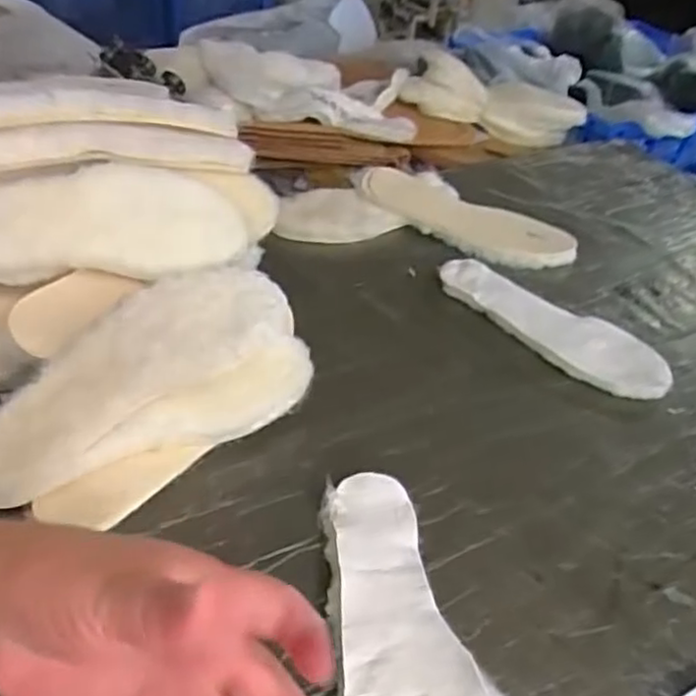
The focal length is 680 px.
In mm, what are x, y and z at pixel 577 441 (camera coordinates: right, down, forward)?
(219, 90, 648)

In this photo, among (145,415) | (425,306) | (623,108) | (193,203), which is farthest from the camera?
(623,108)

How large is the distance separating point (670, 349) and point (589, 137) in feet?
1.791

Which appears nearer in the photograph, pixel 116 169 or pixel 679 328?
pixel 116 169

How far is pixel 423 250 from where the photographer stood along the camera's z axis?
86.0cm

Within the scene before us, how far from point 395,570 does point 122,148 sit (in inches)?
17.10

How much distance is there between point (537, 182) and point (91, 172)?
0.687 m

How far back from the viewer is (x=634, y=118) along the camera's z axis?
1198 millimetres

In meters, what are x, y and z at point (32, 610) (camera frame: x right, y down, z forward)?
(-0.105, 0.088, 0.227)

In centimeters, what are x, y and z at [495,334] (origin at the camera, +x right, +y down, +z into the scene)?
(16.4, -1.5, 75.4)

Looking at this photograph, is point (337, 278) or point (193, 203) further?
point (337, 278)

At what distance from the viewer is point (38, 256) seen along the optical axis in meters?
0.565

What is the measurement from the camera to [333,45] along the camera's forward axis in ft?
4.869

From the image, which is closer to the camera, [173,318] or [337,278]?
[173,318]

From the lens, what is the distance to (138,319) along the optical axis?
0.557 metres

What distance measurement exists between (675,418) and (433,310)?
0.904ft

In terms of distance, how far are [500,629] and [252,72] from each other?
91.1 centimetres

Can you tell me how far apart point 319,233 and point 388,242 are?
9.1cm

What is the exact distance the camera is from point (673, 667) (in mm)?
490

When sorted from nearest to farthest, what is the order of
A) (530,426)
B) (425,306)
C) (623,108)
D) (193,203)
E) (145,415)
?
1. (145,415)
2. (193,203)
3. (530,426)
4. (425,306)
5. (623,108)

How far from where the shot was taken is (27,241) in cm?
55.9

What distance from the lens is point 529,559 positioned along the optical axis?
1.785 feet

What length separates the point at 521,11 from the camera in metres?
1.593
